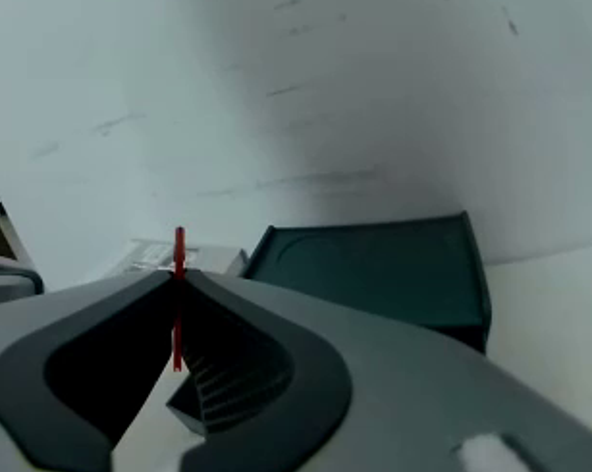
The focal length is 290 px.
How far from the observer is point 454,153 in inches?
11.91

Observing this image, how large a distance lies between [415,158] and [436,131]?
35 millimetres

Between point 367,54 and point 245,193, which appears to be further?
point 245,193

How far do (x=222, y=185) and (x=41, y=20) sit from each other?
0.487 metres

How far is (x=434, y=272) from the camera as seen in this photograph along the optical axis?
0.999 ft

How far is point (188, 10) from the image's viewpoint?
10.19 inches

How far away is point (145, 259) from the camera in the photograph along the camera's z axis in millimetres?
482

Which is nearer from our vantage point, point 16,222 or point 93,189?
point 93,189

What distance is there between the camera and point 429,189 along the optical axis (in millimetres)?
333

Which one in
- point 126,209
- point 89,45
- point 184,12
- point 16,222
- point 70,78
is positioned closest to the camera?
point 184,12

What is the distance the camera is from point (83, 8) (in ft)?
0.887

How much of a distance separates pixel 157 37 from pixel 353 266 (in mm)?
372

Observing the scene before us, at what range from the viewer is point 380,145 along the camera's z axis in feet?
1.038

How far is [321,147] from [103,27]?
1.211 ft

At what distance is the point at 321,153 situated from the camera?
33.9 centimetres

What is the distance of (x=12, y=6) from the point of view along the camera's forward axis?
278 mm

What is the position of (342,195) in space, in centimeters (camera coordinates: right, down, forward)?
(5.5, -4.6, 36.3)

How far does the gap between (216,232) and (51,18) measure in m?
0.502

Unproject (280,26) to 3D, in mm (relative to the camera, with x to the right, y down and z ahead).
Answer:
(-2, -215, 258)

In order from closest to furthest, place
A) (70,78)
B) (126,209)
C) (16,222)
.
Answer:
1. (70,78)
2. (126,209)
3. (16,222)

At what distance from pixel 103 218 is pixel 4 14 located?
1.844 feet

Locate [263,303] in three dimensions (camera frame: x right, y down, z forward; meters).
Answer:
(-0.009, 0.021, 0.095)

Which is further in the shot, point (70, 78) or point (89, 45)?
point (70, 78)
